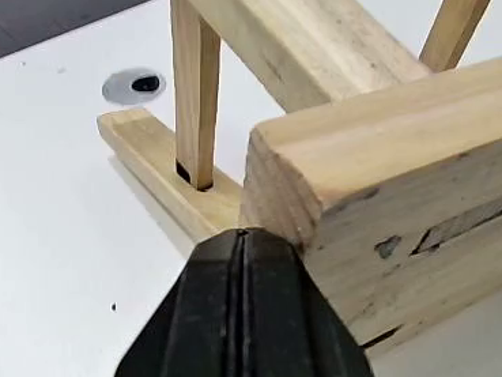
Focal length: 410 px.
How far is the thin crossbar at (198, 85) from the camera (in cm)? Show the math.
Physical span ≈ 2.2 cm
Endpoints: (174, 86), (218, 85)
Span in pixels = √((218 − 174)² + (86 − 85)²) = 44 px
Distance = focal length × physical span ÷ span in pixels = 410 × 2.2 ÷ 44 = 20.5 cm
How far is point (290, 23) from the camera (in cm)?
11.1
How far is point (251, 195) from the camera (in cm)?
9.3
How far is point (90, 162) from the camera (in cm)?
31.1
